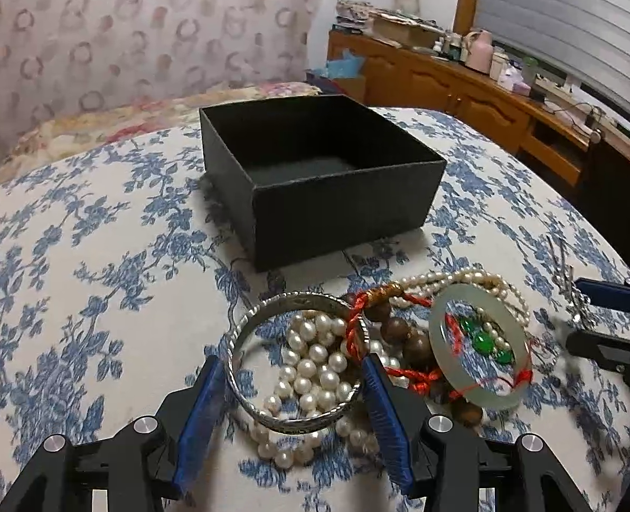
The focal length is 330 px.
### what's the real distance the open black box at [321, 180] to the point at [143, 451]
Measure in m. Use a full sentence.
Measured in 3D, the distance from the open black box at [321, 180] to the point at [143, 451] is 0.132 metres.

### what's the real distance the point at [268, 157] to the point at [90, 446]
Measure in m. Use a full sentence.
Measured in 3D, the distance from the point at [268, 157] to the point at [90, 446] is 0.245 metres.

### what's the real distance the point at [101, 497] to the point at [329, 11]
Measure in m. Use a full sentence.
Measured in 3D, the distance from the point at [101, 497] to the point at [329, 11] is 2.523 metres.

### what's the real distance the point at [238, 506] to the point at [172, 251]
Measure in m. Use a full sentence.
Measured in 3D, the distance from the point at [238, 506] to the point at [172, 251] is 0.148 metres.

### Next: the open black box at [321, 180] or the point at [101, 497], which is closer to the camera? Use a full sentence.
Between the open black box at [321, 180] and the point at [101, 497], the one that comes first in depth is the point at [101, 497].

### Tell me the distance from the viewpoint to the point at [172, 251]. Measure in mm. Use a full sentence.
The distance from the camera to the point at [172, 251] is 187 millimetres.

